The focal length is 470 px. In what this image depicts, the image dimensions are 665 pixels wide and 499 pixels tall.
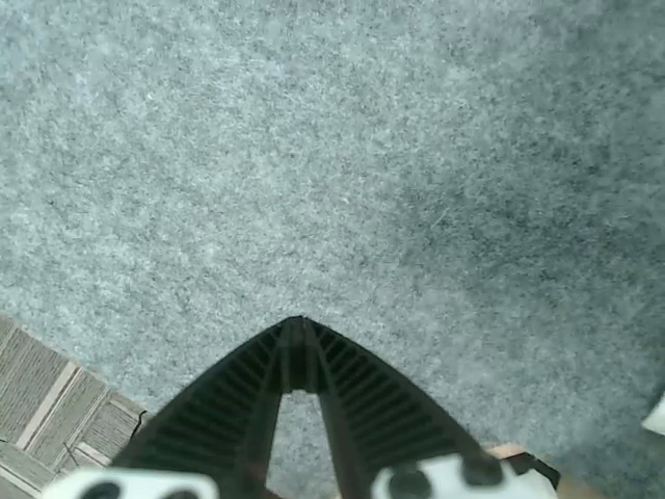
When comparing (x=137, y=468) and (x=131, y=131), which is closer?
(x=137, y=468)

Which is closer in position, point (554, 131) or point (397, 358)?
point (554, 131)

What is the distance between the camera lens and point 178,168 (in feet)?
0.60

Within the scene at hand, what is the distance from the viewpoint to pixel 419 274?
0.19m

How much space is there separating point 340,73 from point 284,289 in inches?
3.40

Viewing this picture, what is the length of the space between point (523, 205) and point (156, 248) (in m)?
0.15

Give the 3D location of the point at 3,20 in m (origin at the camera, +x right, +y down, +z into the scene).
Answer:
(-0.122, -0.086, 0.174)

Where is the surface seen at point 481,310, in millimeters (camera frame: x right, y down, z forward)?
(61, 24, 188)

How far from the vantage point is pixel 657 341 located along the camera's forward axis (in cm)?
18.5

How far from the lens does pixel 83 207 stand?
19.1 cm

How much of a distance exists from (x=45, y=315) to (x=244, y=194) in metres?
0.11

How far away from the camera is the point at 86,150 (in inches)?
7.26

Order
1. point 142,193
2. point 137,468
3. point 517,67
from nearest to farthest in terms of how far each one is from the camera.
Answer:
point 137,468, point 517,67, point 142,193

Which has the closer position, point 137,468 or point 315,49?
point 137,468

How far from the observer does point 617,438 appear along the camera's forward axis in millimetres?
196

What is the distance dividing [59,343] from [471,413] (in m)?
0.18

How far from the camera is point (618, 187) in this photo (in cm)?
17.2

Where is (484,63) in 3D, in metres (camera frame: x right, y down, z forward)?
(0.054, -0.065, 0.164)

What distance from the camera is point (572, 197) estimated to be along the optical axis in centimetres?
17.4

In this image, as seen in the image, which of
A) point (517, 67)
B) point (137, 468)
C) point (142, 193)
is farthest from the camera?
point (142, 193)

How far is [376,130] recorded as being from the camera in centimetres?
17.3

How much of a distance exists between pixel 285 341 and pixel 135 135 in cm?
11.2

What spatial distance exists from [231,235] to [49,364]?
3.375 ft
